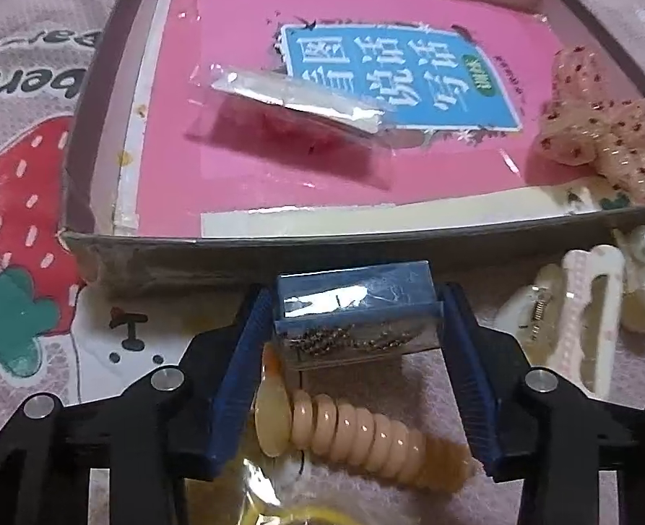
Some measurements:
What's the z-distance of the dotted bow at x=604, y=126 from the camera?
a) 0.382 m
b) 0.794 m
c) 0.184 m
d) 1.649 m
c
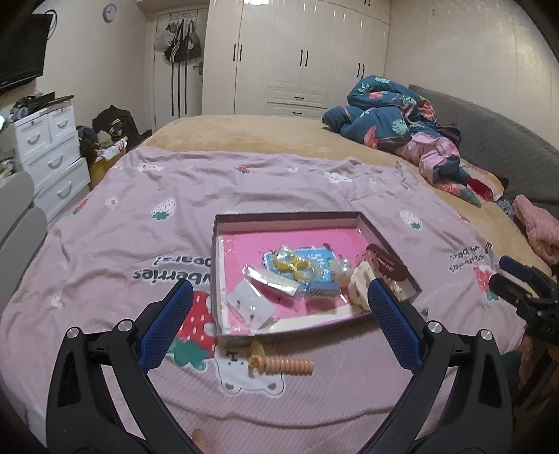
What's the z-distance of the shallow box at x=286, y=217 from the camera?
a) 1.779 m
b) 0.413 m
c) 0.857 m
b
